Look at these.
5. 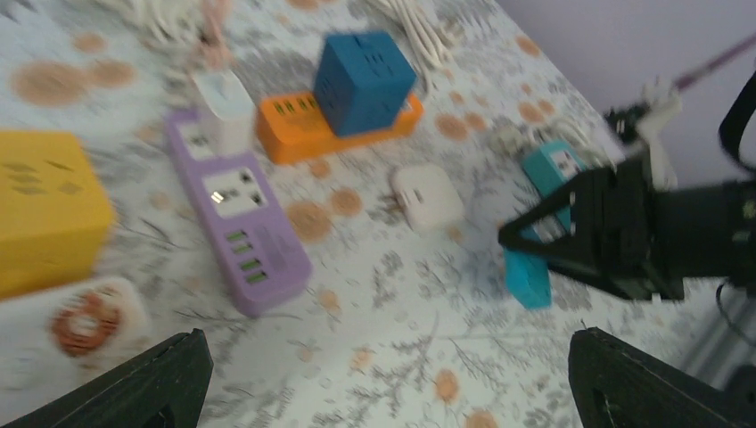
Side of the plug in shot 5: left.
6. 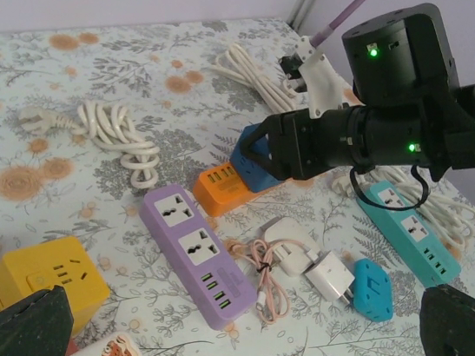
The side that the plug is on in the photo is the right.
